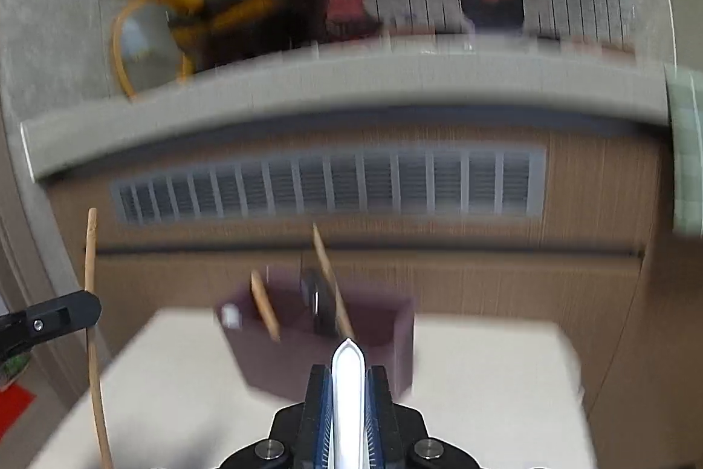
Considering only width, is the grey vent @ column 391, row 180 narrow enough to pass between fingers opened to 3.3 cm?
(a) No (b) Yes
(a)

vertically in the picture, does the grey vent go down or up to reach the maroon holder @ column 381, row 314?
(a) up (b) down
(b)

